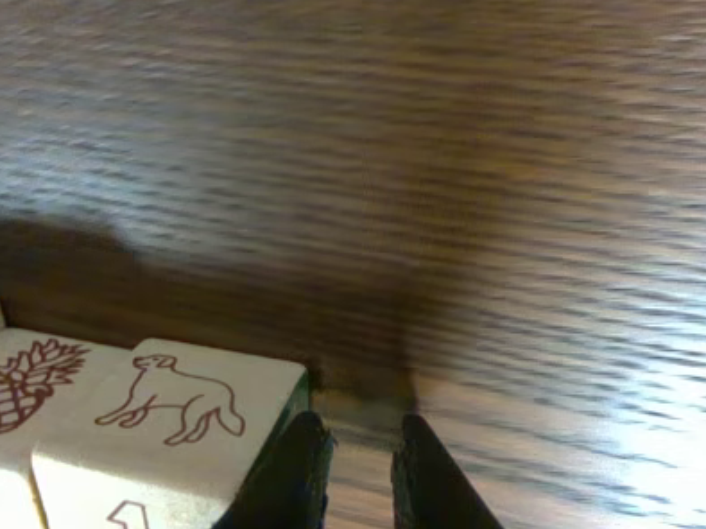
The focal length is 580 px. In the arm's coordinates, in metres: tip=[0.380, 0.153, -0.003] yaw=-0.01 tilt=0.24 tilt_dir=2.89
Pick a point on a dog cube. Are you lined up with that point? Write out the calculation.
Dog cube: at (144, 461)
Spot straight below the gripper: (362, 423)
Offset right in the image ≈ -0.025 m
Offset up in the image ≈ 0.009 m (as if seen from straight overhead; perspective puts the point's pixel below the landing spot)
Image right, in the arm's axes = (cos(yaw), sin(yaw)) = (cos(-0.01), sin(-0.01)) = (1.000, -0.010)
Image up, in the arm's axes = (-sin(yaw), cos(yaw)) = (0.010, 1.000)
Move = offset right × image right + offset up × image up = -0.025 × (1.000, -0.010) + 0.009 × (0.010, 1.000) = (-0.025, 0.009) m
Goal = tip + move = (0.380, 0.153) + (-0.025, 0.009) = (0.355, 0.162) m
Length of the move = √((-0.025)² + 0.009²) = 0.027 m
Lined up (within 0.02 m)? 0.027 ≥ 0.02, so no
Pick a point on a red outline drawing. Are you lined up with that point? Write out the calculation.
Red outline drawing: at (208, 393)
Spot straight below the gripper: (362, 423)
Offset right in the image ≈ -0.022 m
Offset up in the image ≈ 0.010 m
Image right, in the arm's axes = (cos(yaw), sin(yaw)) = (cos(-0.01), sin(-0.01)) = (1.000, -0.010)
Image up, in the arm's axes = (-sin(yaw), cos(yaw)) = (0.010, 1.000)
Move = offset right × image right + offset up × image up = -0.022 × (1.000, -0.010) + 0.010 × (0.010, 1.000) = (-0.022, 0.010) m
Goal = tip + move = (0.380, 0.153) + (-0.022, 0.010) = (0.358, 0.163) m
Length of the move = √((-0.022)² + 0.010²) = 0.024 m
Lined up (within 0.02 m)? 0.024 ≥ 0.02, so no
